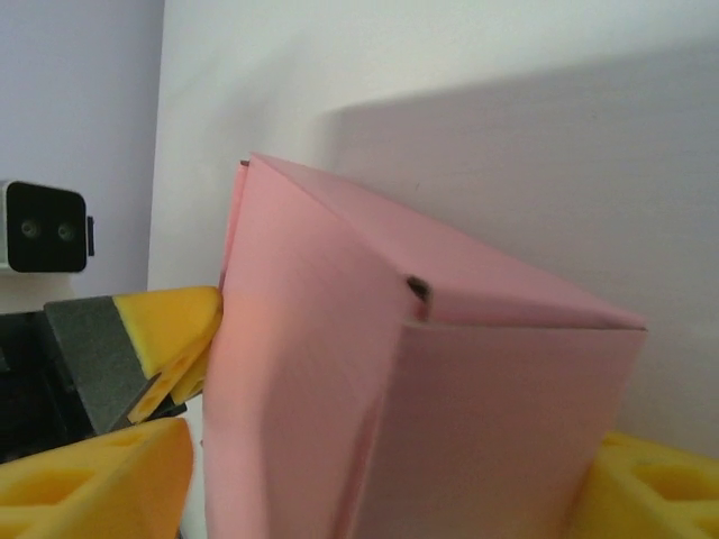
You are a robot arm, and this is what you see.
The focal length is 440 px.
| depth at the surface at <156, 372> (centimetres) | 16 |
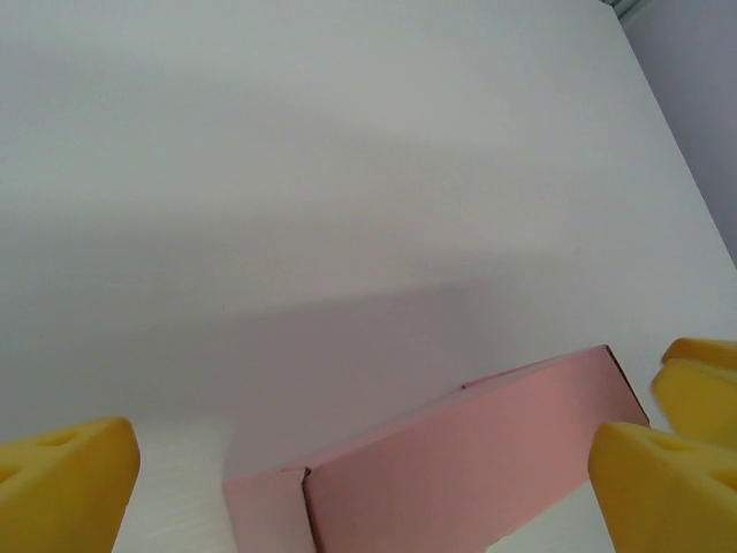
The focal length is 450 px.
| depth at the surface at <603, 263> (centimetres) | 40 |
